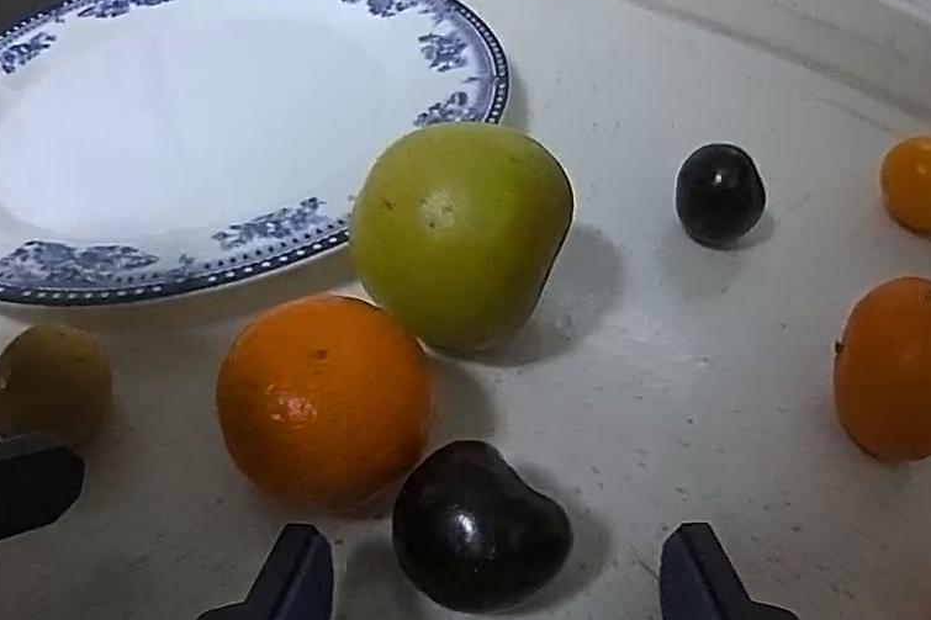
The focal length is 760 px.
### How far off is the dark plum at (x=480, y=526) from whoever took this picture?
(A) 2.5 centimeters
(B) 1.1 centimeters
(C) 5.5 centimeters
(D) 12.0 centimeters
D

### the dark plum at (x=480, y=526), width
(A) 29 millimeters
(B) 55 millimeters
A

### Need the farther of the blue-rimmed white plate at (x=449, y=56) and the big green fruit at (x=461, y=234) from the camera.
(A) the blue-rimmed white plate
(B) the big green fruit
A

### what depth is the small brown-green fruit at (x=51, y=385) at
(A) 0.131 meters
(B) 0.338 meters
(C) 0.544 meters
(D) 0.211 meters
A

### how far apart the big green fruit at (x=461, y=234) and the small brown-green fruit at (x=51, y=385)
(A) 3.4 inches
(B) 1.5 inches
A

